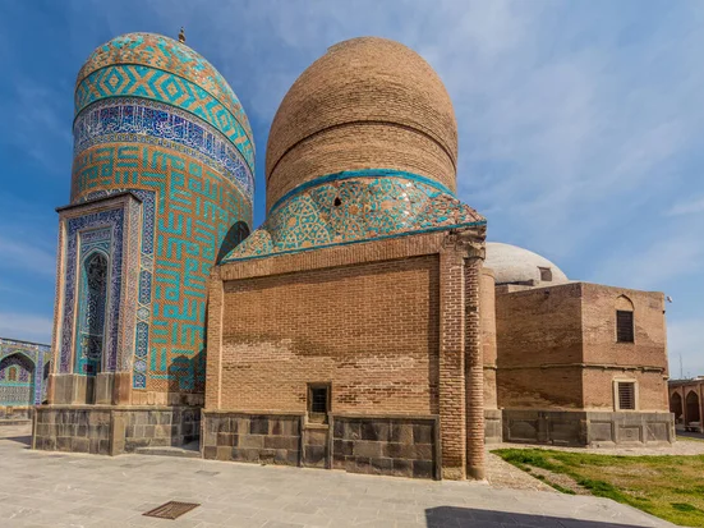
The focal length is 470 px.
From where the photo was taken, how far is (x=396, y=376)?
7561 mm

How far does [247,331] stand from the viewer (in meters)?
9.06

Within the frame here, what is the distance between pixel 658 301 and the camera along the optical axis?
1570cm

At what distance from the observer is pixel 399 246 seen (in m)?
7.99

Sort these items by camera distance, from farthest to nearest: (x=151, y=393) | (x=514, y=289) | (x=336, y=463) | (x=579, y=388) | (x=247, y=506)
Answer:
(x=514, y=289), (x=579, y=388), (x=151, y=393), (x=336, y=463), (x=247, y=506)

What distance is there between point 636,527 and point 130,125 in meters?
12.8

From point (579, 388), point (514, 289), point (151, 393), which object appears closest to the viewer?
point (151, 393)

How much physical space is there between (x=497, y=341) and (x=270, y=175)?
978 centimetres

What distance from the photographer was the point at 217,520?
493cm

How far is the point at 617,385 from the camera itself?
47.8ft

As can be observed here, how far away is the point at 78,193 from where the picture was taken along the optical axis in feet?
39.5

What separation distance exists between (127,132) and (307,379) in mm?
8204

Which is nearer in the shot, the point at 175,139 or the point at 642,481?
the point at 642,481

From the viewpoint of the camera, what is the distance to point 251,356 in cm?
889

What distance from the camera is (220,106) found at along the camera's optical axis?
13.8 meters

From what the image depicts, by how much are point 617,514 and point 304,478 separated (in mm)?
4060

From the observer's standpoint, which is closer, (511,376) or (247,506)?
(247,506)

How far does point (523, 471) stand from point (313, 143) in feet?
25.7

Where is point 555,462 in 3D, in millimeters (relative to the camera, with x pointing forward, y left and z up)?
(9806, -4222, -4115)

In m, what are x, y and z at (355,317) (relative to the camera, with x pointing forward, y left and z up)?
(8.10, -0.07, -0.92)

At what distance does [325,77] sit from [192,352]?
7.35 m

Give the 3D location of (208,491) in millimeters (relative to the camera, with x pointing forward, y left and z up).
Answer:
(6192, 1882, -2993)

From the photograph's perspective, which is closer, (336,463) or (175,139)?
(336,463)
